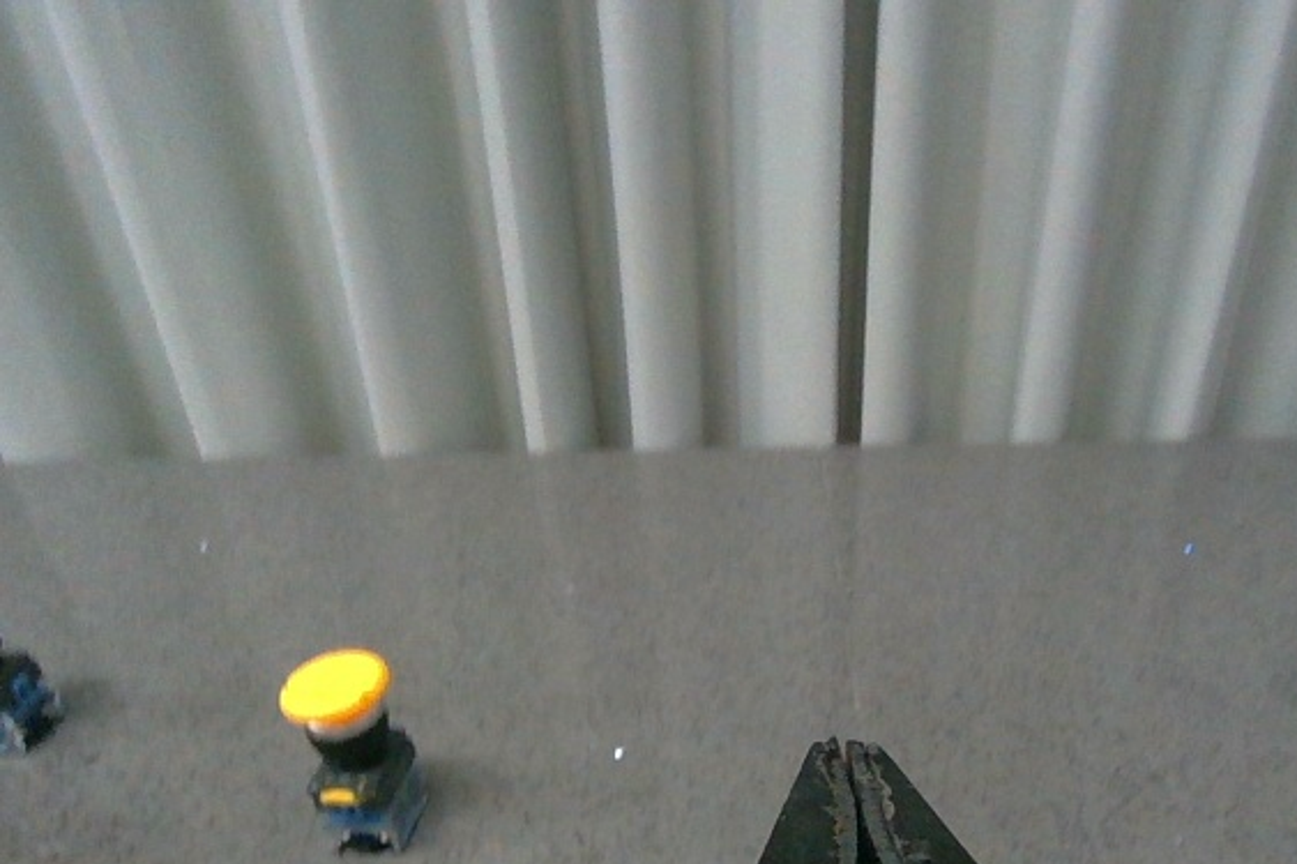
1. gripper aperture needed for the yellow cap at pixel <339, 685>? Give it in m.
0.038
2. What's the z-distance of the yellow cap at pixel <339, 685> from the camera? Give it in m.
0.336
